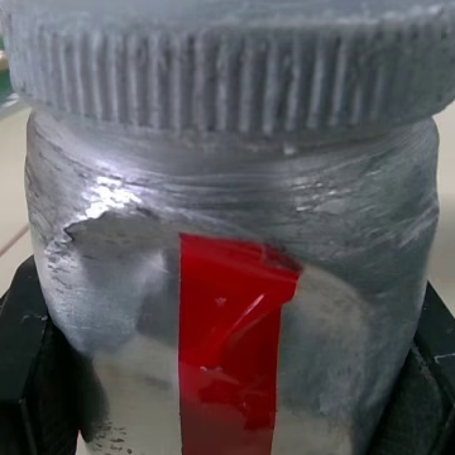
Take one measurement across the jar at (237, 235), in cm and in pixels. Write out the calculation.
Actual size ≈ 4.9 cm
Edges: (32, 235), (432, 235)
Apparent size = 432 − 32 = 400 px
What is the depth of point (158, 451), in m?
0.067
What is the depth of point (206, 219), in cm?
5.4
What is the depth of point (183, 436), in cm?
6.4
